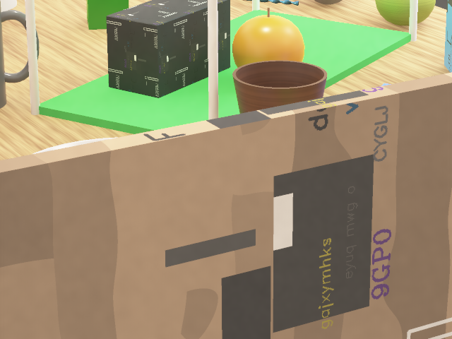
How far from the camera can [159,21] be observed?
5.037 ft

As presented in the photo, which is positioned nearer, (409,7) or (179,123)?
(179,123)

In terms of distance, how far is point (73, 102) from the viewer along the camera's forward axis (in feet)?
5.06

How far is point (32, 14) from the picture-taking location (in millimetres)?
1494

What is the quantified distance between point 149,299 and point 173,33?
57.6 cm

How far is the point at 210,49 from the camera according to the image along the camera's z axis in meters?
1.39

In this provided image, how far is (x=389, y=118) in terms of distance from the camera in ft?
3.53

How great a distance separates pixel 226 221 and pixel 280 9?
913mm

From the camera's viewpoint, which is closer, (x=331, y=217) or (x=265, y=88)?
(x=331, y=217)

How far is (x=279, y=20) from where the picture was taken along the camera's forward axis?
1.57 meters

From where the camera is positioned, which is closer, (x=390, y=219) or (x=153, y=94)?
(x=390, y=219)

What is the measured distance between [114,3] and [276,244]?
2.685 feet

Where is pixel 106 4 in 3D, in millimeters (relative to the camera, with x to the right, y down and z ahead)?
(-144, -199, 1819)

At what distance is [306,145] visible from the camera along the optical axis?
1.05 meters

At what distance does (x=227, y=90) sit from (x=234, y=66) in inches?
3.36

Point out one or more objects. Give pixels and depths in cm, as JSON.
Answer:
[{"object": "box", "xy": [164, 45], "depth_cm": 154.0}]

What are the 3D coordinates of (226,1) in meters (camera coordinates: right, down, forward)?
(0.000, -0.179, 1.616)

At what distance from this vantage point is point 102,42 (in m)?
1.78
